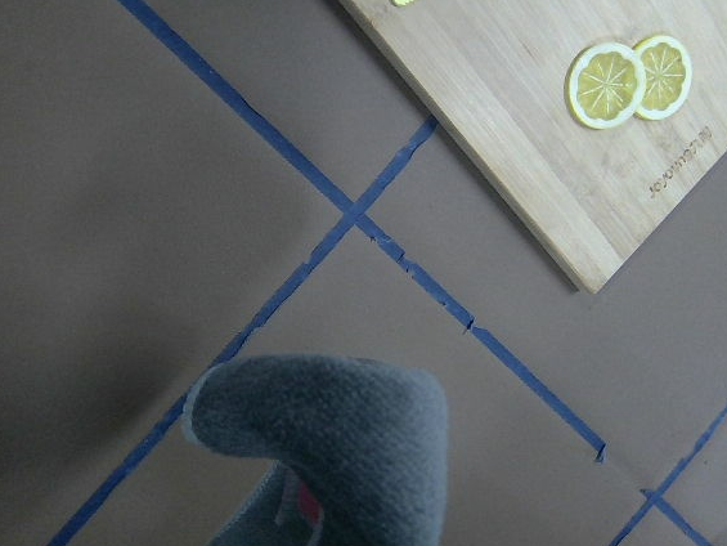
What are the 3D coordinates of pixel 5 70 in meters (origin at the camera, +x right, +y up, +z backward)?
(-0.200, 0.113, -0.332)

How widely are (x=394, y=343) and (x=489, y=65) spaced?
204 mm

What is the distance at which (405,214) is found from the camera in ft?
1.375

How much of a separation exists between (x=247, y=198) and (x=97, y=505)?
0.749 feet

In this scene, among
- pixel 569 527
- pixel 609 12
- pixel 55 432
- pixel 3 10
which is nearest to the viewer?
pixel 3 10

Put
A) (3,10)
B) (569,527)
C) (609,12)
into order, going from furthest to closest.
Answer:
(569,527)
(609,12)
(3,10)

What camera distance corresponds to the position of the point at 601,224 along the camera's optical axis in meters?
0.451

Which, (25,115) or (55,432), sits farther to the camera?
(55,432)

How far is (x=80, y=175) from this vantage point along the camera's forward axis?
1.165ft

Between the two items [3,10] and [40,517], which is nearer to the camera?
[3,10]

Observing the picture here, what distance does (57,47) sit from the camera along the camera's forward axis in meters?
0.337

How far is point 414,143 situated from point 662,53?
0.195m

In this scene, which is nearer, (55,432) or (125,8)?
(125,8)

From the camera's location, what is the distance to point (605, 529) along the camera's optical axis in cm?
54.1

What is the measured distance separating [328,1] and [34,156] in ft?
0.654

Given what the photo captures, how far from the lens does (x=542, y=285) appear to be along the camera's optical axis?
0.465 metres

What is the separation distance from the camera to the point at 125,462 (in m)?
0.400

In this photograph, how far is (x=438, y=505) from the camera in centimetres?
16.6

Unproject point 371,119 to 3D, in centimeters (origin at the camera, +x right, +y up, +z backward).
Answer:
(0.5, 10.2, -39.7)

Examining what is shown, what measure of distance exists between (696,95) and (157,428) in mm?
459

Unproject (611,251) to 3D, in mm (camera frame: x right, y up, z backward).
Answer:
(191, 16, -459)

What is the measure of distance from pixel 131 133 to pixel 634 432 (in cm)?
46.9

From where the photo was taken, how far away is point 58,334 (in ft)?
1.217
